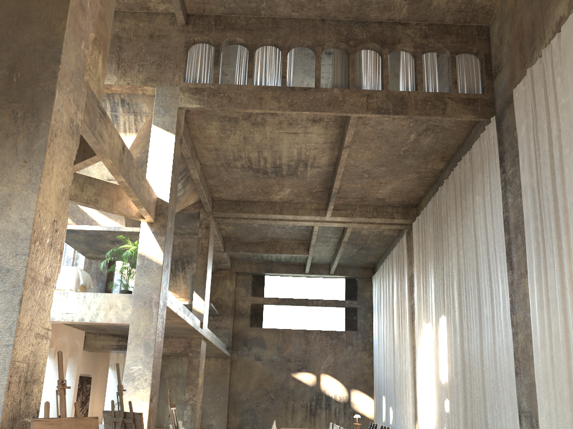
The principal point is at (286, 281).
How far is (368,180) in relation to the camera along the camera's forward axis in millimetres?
17376

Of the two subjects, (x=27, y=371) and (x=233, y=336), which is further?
(x=233, y=336)

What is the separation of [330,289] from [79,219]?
44493 mm

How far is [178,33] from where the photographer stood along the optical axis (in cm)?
1283

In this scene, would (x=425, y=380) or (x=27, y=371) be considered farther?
(x=425, y=380)

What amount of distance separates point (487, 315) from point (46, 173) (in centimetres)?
1053

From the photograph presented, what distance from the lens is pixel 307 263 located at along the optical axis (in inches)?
1031

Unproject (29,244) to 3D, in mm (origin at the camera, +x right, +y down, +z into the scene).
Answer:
(-2258, -316, 4318)

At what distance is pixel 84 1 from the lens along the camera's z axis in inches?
205

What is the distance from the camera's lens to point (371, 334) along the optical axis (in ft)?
91.5

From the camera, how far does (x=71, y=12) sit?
4.94 m

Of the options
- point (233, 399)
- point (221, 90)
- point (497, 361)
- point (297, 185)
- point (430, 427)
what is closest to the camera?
point (497, 361)

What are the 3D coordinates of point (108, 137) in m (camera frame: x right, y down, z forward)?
(-3.05, -2.45, 8.41)

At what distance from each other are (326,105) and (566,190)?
19.8ft

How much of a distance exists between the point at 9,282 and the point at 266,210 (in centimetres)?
1559

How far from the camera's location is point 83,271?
12.7m

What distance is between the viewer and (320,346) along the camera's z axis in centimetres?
2770

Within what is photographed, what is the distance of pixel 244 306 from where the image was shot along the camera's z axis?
28.2 meters

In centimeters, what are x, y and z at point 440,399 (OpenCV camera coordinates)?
(476, 366, 1520)

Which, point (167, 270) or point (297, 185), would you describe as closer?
point (167, 270)

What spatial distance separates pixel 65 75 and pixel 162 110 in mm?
7834

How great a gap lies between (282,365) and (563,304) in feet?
65.1

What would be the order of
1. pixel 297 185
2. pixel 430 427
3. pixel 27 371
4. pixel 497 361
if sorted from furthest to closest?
1. pixel 297 185
2. pixel 430 427
3. pixel 497 361
4. pixel 27 371
